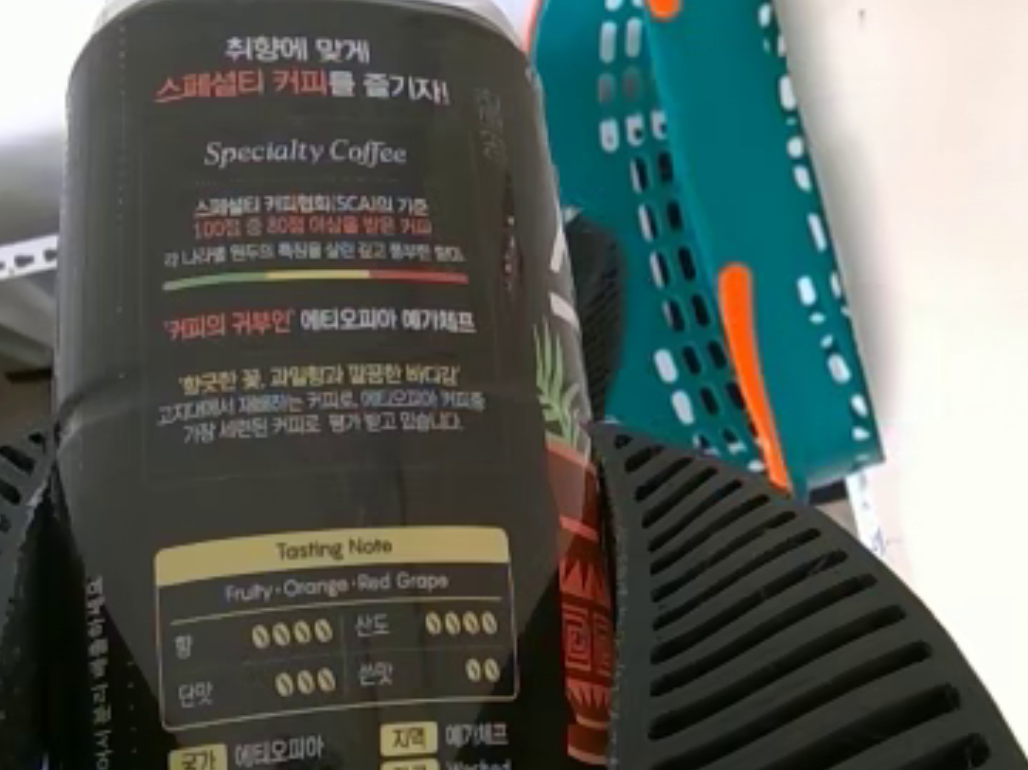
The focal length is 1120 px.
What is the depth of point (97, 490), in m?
0.099
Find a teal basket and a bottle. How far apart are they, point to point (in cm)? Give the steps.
Teal basket: at (739, 203), depth ≈ 53.2 cm
Bottle: at (327, 490), depth ≈ 9.7 cm
Difference across the image ≈ 20.2 cm
Depth difference = 53.2 − 9.7 = 43.5 cm
Straight-line distance = √(difference across the image² + depth difference²) = √(20.2² + 43.5²) = 48.0 cm
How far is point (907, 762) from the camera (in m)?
0.076
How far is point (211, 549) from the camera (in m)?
0.095
